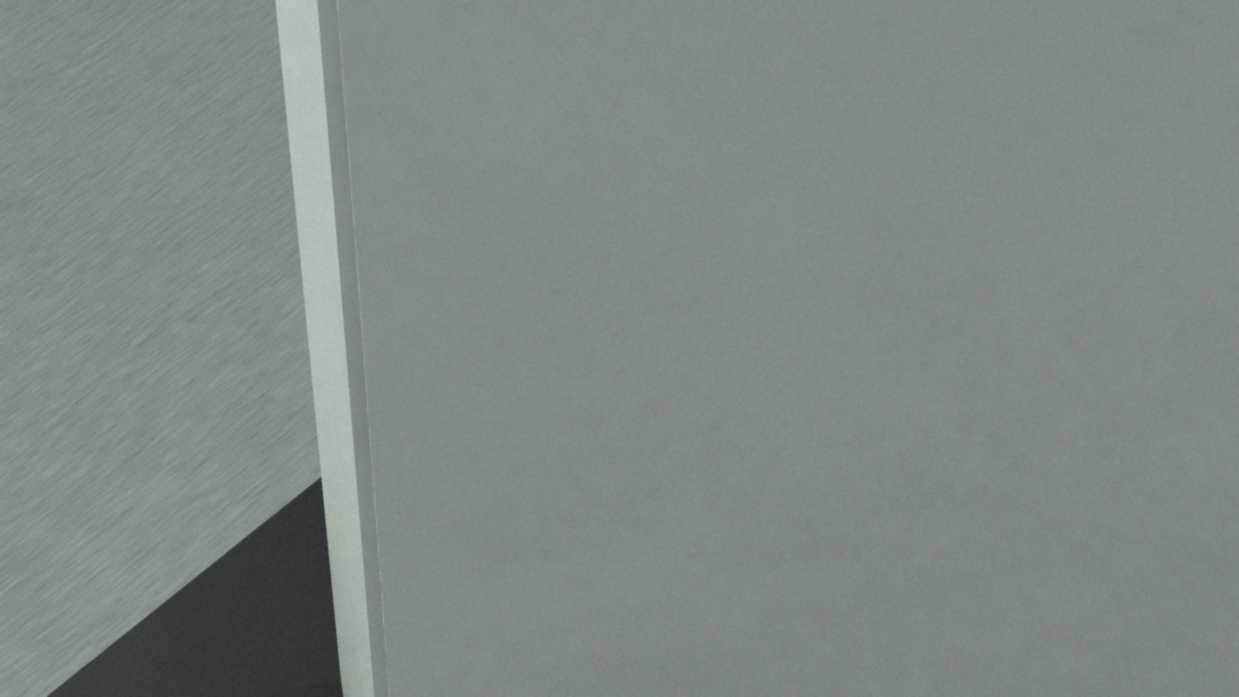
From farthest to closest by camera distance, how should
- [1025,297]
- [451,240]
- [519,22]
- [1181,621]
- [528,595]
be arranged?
1. [1181,621]
2. [528,595]
3. [1025,297]
4. [451,240]
5. [519,22]

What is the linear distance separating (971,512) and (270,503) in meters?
1.685

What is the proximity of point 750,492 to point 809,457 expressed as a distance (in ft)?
0.064

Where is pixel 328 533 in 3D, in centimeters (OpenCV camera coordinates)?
(-11.3, 7.2, 129.8)

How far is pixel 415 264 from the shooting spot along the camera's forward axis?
0.782m

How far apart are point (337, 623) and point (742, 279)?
0.568 m

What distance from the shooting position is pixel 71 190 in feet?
8.972

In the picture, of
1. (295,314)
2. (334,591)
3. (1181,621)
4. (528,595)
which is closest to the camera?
(528,595)

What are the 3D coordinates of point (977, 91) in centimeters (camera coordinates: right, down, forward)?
(8.2, -5.9, 76.6)

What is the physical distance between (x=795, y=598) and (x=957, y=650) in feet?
0.209

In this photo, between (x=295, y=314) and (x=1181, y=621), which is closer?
(x=1181, y=621)

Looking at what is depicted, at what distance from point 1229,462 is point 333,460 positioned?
30.8 cm

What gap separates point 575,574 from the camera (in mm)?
899

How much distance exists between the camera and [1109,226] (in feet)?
2.674

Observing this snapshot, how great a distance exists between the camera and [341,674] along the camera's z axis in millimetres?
1405

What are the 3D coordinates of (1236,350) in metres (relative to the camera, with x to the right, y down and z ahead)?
(0.160, 0.001, 0.867)

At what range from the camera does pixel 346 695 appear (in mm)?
1346

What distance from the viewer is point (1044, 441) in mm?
886

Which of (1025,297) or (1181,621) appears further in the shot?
(1181,621)

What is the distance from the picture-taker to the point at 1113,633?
3.187ft

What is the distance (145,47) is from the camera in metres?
2.831

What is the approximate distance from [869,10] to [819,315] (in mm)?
109

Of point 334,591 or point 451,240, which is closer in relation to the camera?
point 451,240
